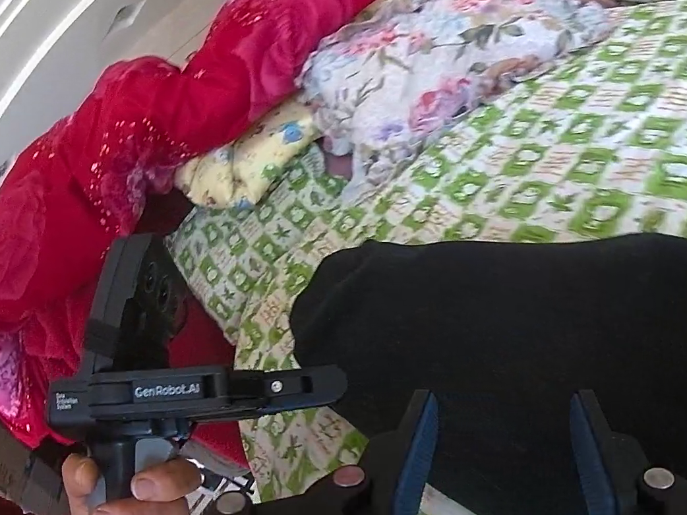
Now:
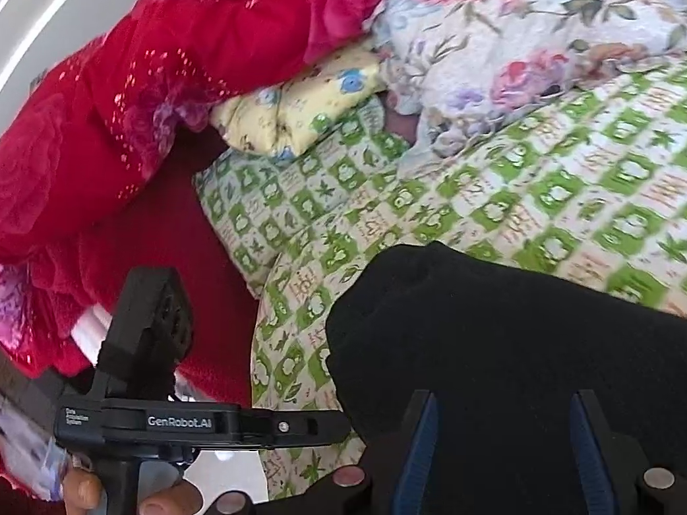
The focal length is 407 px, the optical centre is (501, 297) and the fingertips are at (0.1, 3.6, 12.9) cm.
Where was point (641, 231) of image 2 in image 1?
[534, 198]
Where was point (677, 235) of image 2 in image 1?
[563, 193]
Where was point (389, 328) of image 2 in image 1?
[336, 305]
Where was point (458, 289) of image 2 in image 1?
[390, 266]
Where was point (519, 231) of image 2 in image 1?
[439, 223]
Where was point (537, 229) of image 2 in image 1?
[453, 219]
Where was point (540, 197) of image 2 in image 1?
[454, 195]
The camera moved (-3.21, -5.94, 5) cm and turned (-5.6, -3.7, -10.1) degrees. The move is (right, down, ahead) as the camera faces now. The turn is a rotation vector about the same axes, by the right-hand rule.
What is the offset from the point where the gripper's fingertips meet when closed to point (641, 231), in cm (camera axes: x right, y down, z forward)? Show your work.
Same point in image 1: (534, 198)
Lens distortion: small
Corrected for the turn = (534, 198) rotated by (5.6, 3.7, 10.1) degrees = (583, 164)
Disparity in y = 164 - 231 = -67 px
Pixels from centre = 164 - 297 = -133 px
Depth = (focal length · move down - pixels from centre · move ahead) / disparity = (407 · (-5.94) - (-133) · 5) / (-67) = (-2417.58 - (-665)) / (-67) = -1752.58 / (-67) = 26.2 cm
Right of the camera ≈ 9.5 cm
Down from the camera ≈ -4.5 cm
Offset = (right, down, depth) - fingertips = (9.5, -4.5, 26.2) - (0.1, 3.6, 12.9) = (9.4, -8.1, 13.3) cm
Between the fingers? no
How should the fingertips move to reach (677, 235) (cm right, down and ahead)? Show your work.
Same point in image 1: (563, 193)
Lens distortion: noticeable, but triangulation still works here
Corrected for the turn = (563, 193) rotated by (5.6, 3.7, 10.1) degrees = (614, 163)
Disparity in y = 163 - 235 = -72 px
Pixels from centre = 163 - 297 = -134 px
Depth = (focal length · move down - pixels from centre · move ahead) / disparity = (407 · (-5.94) - (-134) · 5) / (-72) = (-2417.58 - (-670)) / (-72) = -1747.58 / (-72) = 24.3 cm
Right of the camera ≈ 11.4 cm
Down from the camera ≈ -4.0 cm
Offset = (right, down, depth) - fingertips = (11.4, -4.0, 24.3) - (0.1, 3.6, 12.9) = (11.3, -7.6, 11.4) cm
Between the fingers? no
